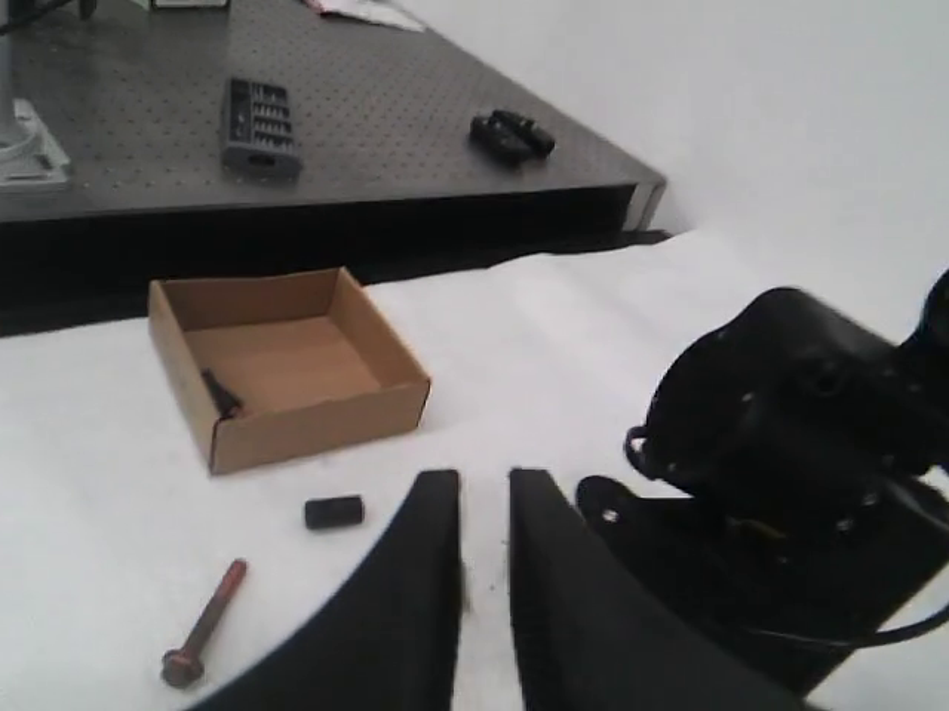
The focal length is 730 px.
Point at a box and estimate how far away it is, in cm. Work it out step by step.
Pixel: (319, 414)
Opposite edges: (170, 382), (396, 333)
Span in pixels = sqrt((396 - 170)^2 + (382 - 333)^2) = 231 px
Real span: about 15.8 cm
Depth = focal length * real span / span in pixels = 730 * 15.8 / 231 = 49.9 cm
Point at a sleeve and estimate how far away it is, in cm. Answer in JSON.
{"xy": [334, 513], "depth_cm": 44.0}
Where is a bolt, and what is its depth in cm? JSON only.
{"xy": [202, 645], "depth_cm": 36.0}
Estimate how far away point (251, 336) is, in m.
0.573
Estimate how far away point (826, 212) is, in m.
0.861
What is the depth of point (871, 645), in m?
0.245
